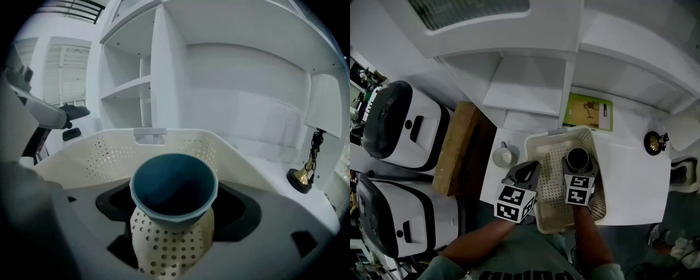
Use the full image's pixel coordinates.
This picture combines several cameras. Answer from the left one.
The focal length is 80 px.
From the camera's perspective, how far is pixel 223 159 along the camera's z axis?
0.104 meters

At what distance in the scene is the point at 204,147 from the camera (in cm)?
16.5

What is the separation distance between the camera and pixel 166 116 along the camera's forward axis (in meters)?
0.206

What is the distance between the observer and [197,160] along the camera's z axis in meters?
0.089

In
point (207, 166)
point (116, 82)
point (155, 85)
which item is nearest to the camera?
point (207, 166)

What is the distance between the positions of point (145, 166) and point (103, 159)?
161 millimetres

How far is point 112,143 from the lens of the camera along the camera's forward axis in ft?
0.576

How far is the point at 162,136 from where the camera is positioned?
0.569ft

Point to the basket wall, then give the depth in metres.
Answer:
(103, 152), 0.161 metres

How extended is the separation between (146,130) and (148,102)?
0.342 m

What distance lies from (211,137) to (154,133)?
0.374 feet

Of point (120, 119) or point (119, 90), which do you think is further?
point (120, 119)

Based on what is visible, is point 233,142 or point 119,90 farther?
point 233,142

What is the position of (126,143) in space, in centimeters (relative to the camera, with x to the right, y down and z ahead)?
(-11.2, 0.8, 17.9)

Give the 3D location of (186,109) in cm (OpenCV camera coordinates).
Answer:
(5.5, -14.2, 37.6)

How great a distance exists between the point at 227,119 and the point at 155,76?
0.327 m

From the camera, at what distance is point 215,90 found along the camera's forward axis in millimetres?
303

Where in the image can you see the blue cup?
(174, 189)

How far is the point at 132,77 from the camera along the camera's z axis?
0.339 m
